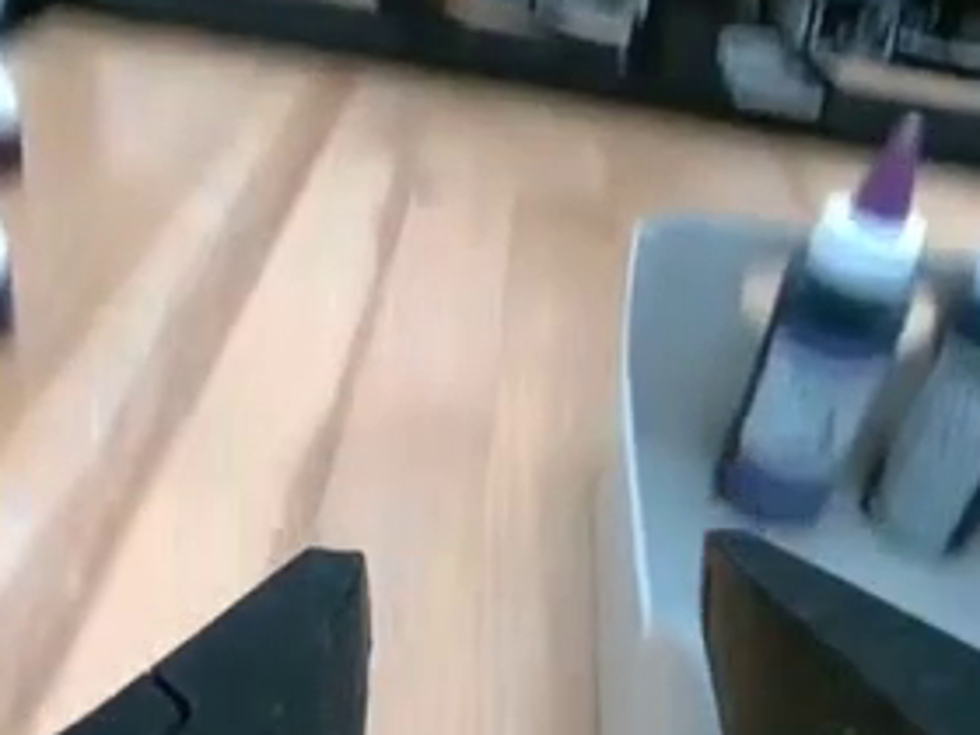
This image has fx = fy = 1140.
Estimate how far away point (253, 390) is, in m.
0.366
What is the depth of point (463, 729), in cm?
26.4
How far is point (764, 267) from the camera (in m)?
0.332
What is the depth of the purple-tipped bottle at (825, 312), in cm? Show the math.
Physical size ~ 3.3 cm
Edge pixels: (780, 297), (899, 339)
Apparent size = sqrt((899 - 780)**2 + (339 - 297)**2) = 126 px
Depth = focal length * physical size / apparent size = 1140 * 3.3 / 126 = 29.9 cm
